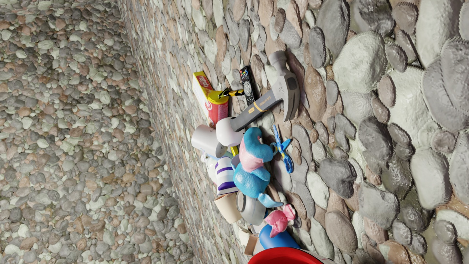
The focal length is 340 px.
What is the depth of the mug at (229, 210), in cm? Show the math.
Opposite edges: (224, 194), (231, 223)
Real size across the view ~ 11.3 cm
Apparent size = sqrt((231 - 224)**2 + (223 - 194)**2) = 30 px
Depth = focal length * real size / apparent size = 340 * 11.3 / 30 = 128.1 cm
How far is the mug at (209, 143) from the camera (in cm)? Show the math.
Opposite edges: (193, 132), (227, 149)
Real size across the view ~ 12.7 cm
Apparent size = sqrt((227 - 193)**2 + (149 - 132)**2) = 38 px
Depth = focal length * real size / apparent size = 340 * 12.7 / 38 = 113.6 cm
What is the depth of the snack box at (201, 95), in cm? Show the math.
Opposite edges: (194, 72), (208, 120)
Real size across the view ~ 18.4 cm
Apparent size = sqrt((208 - 194)**2 + (120 - 72)**2) = 50 px
Depth = focal length * real size / apparent size = 340 * 18.4 / 50 = 125.1 cm
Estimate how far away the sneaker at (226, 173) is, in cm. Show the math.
Opposite edges: (220, 157), (228, 193)
Real size across the view ~ 12.2 cm
Apparent size = sqrt((228 - 220)**2 + (193 - 157)**2) = 37 px
Depth = focal length * real size / apparent size = 340 * 12.2 / 37 = 112.1 cm
